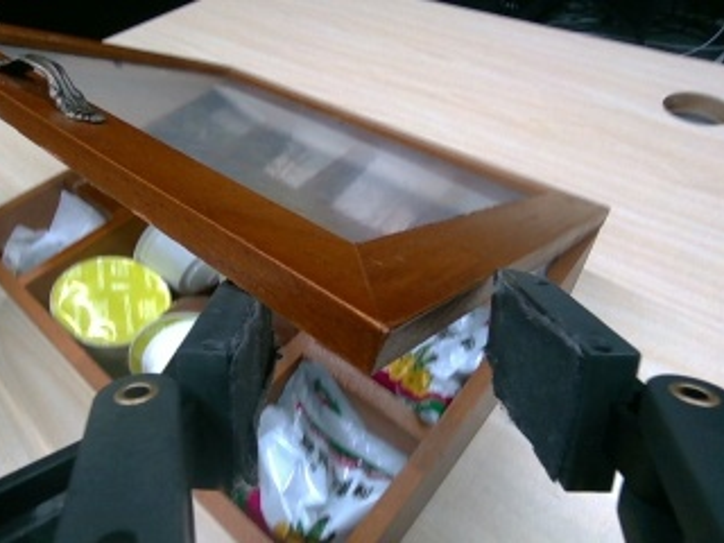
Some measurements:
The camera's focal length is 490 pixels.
shallower of pixel 591,191 and pixel 141,164: Pixel 141,164.
pixel 654,80 distance from lens: 41.9 centimeters.
pixel 659,100 camera depth: 39.7 centimeters.
pixel 550,166 range from camera: 34.6 centimeters.
far object pixel 254,381 vs pixel 154,250: Pixel 154,250.
